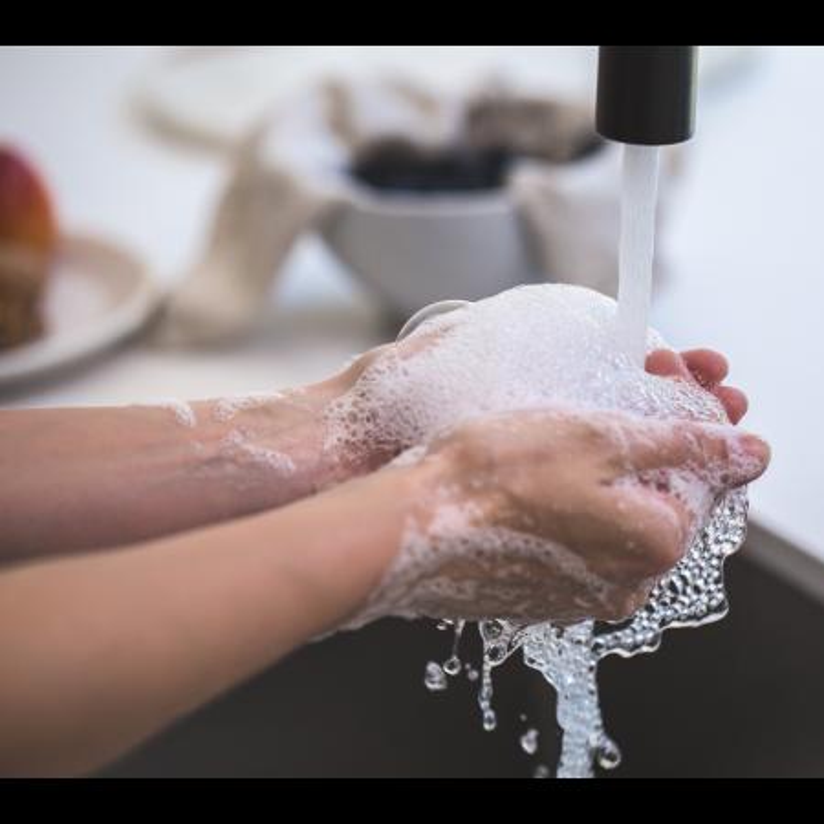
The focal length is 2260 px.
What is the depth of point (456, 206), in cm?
112.8
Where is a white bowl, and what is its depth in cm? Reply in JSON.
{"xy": [434, 242], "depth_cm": 112.3}
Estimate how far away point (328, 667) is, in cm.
108.1
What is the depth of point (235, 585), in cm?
72.5
